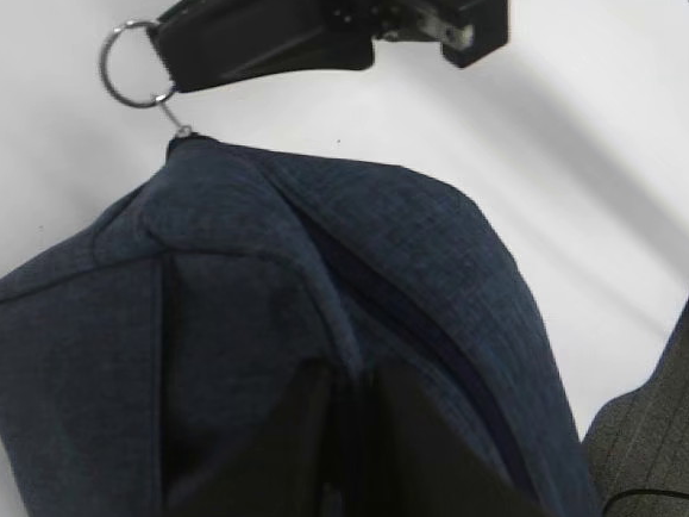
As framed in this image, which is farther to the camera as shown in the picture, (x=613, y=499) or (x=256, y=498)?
(x=613, y=499)

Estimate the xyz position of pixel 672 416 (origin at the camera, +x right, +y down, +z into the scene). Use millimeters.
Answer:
(721, 345, 1319)

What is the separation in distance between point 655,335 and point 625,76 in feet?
0.766

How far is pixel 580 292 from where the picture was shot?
1.471 feet

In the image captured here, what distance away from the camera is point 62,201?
1.181 feet

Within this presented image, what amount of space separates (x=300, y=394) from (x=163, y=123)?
33.5 cm

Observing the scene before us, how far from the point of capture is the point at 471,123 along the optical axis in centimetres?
46.6

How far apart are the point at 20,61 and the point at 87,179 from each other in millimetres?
93

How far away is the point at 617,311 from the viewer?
45.3 centimetres

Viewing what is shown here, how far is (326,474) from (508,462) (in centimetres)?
4.6

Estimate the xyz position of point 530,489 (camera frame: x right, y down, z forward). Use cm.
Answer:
(4.0, 5.0, 13.0)

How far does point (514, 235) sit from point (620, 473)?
102.6 centimetres

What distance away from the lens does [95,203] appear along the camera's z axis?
36.5 cm

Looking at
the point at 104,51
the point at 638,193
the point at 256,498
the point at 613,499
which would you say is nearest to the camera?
the point at 256,498

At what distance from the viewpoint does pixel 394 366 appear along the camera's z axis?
11.4cm

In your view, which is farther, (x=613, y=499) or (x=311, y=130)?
(x=613, y=499)

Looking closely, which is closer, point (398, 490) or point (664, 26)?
point (398, 490)

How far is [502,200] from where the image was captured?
1.485 ft

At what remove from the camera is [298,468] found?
0.255 feet

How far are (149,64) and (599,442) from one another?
1.199 meters

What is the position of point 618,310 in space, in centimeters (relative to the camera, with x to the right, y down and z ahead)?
(20.8, 3.9, 45.3)

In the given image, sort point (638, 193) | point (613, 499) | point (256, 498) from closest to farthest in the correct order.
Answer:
1. point (256, 498)
2. point (638, 193)
3. point (613, 499)

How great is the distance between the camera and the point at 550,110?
1.615 feet
